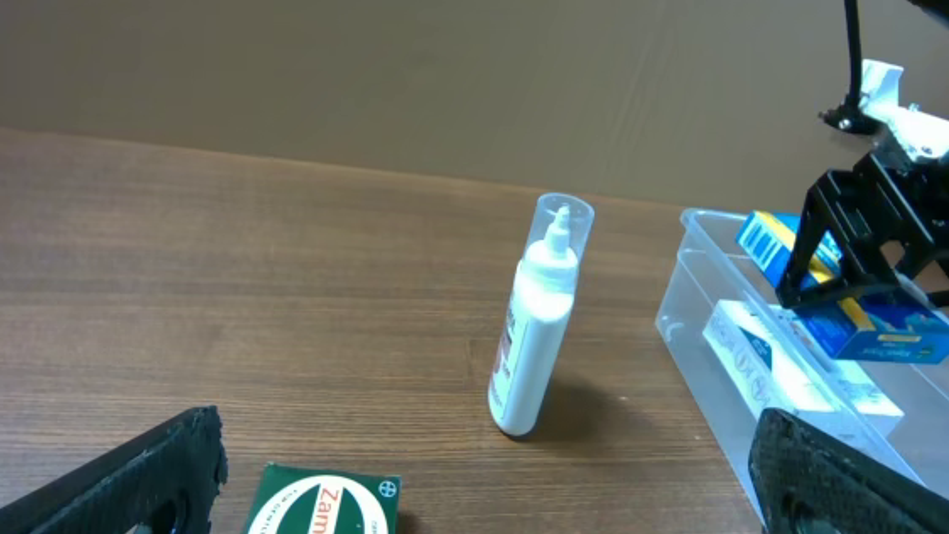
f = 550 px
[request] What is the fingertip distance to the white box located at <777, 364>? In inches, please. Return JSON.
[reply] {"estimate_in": 10.2}
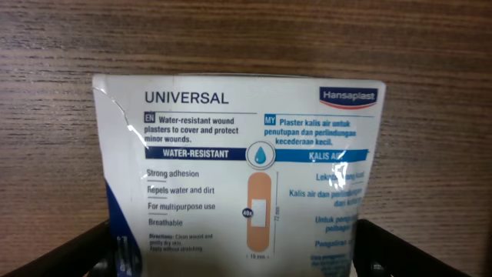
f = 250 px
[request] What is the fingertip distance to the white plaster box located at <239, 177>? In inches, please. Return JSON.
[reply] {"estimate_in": 1.4}
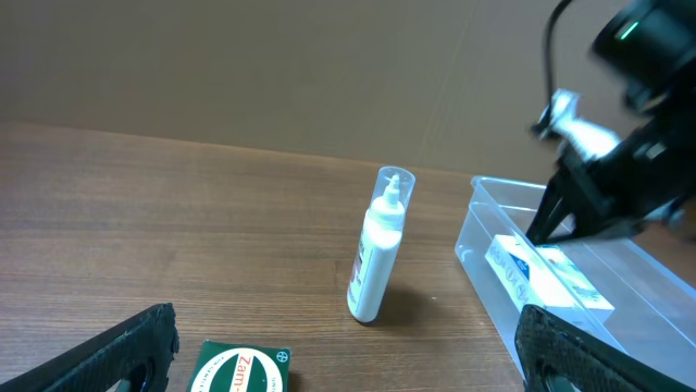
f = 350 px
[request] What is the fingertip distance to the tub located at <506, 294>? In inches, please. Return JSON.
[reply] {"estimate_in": 10.8}
